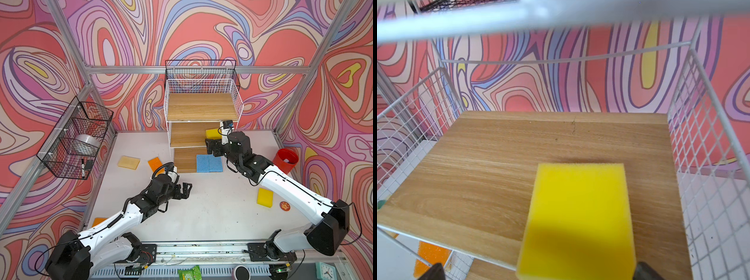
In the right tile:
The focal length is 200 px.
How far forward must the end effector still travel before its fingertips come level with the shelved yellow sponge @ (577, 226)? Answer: 3.9 cm.
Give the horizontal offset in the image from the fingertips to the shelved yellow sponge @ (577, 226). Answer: 3.0 cm right.
